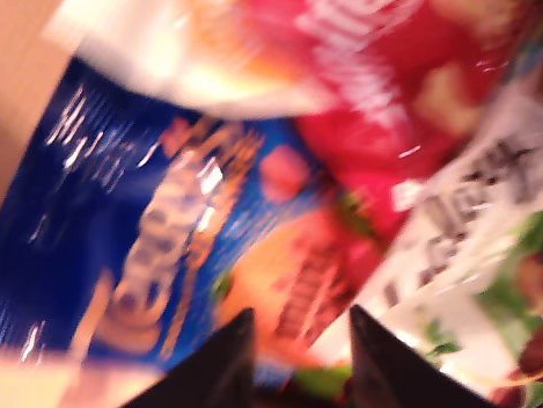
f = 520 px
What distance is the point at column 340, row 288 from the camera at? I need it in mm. 183
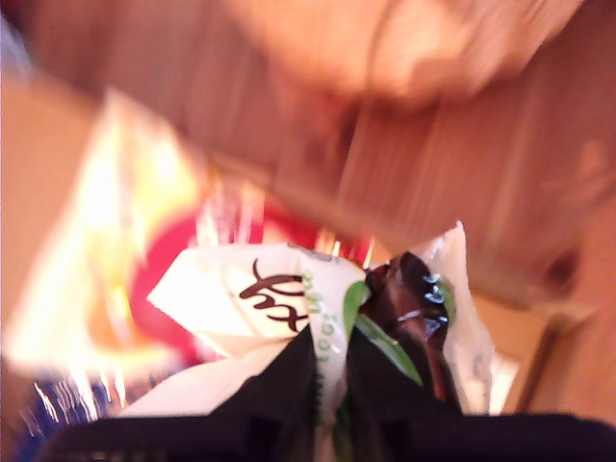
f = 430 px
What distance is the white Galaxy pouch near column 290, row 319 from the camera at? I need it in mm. 129
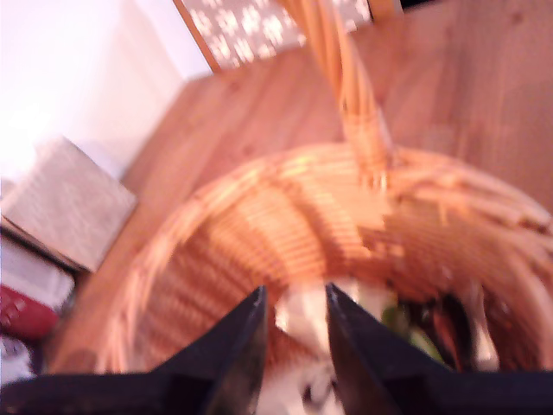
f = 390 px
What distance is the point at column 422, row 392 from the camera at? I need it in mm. 59
